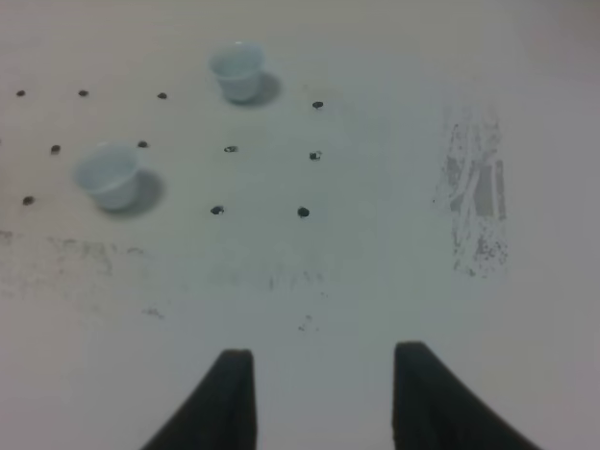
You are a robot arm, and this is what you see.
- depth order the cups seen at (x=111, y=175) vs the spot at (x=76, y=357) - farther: The cups seen at (x=111, y=175)
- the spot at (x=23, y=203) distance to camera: 509 mm
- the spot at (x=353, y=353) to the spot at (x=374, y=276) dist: 65 mm
